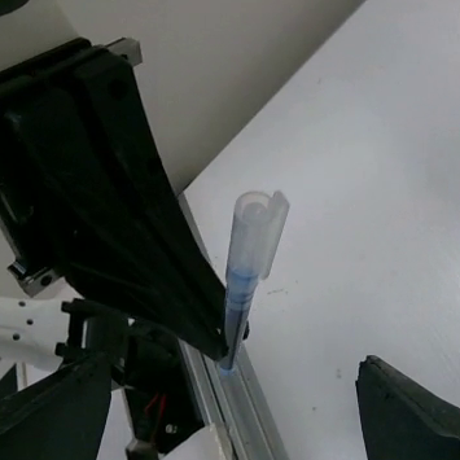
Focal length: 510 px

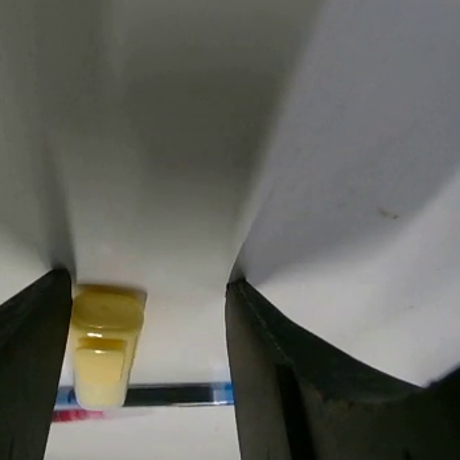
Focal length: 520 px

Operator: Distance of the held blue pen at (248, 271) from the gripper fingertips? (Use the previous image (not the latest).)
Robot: 0.029 meters
